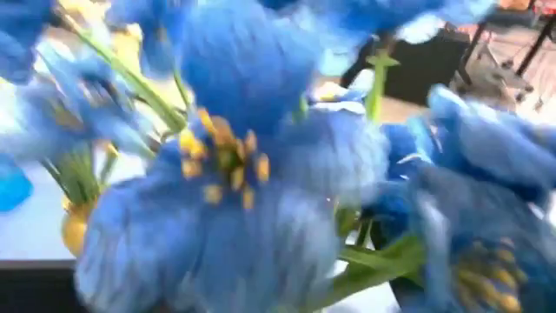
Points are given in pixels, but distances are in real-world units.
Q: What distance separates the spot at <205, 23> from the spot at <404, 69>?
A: 2503 millimeters
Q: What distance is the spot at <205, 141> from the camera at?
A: 72 millimeters from the camera.
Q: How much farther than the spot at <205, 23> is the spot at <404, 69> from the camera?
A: That's about 2186 millimeters.
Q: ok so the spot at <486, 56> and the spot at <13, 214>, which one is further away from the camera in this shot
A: The spot at <486, 56> lies farther out.
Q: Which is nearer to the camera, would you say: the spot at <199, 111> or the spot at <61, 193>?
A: The closer one is the spot at <199, 111>.
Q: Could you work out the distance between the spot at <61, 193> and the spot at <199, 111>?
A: 463 millimeters or so.
